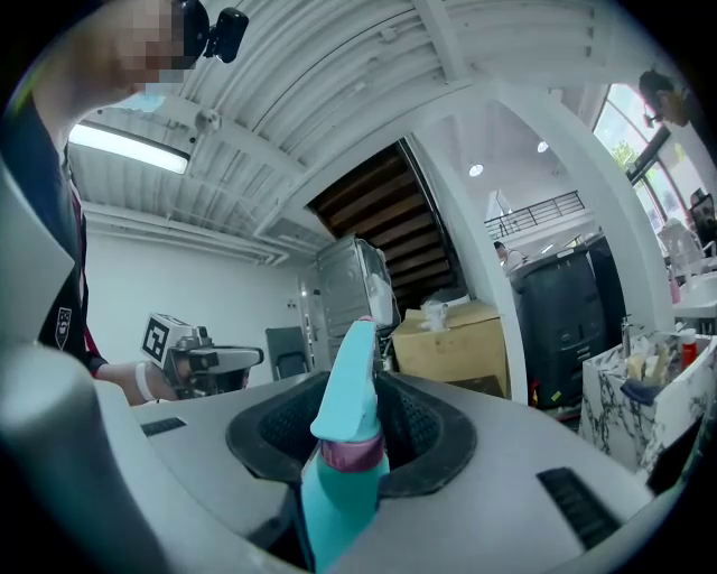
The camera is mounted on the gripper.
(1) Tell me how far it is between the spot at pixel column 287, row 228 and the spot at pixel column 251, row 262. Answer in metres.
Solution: ~0.82 m
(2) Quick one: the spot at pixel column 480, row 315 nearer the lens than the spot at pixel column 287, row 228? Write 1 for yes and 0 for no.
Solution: 1
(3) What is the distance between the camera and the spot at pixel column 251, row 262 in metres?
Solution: ~2.47 m
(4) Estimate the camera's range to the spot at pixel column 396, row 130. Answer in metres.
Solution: ~1.13 m
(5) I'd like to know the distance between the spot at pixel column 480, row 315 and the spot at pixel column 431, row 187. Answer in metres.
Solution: ~1.88 m
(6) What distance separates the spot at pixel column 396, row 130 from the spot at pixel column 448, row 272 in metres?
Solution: ~2.07 m
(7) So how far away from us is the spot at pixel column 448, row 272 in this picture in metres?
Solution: ~2.47 m
